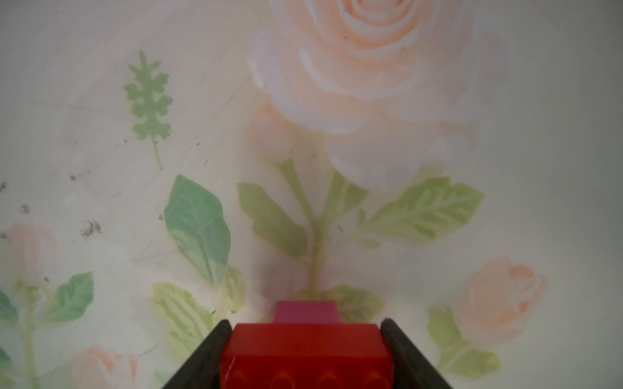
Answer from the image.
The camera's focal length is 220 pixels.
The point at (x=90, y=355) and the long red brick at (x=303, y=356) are 0.138 m apart.
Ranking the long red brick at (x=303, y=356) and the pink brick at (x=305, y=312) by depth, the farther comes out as the pink brick.
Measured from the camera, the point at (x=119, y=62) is 0.100 m away.
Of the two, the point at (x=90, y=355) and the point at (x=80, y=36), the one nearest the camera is the point at (x=80, y=36).
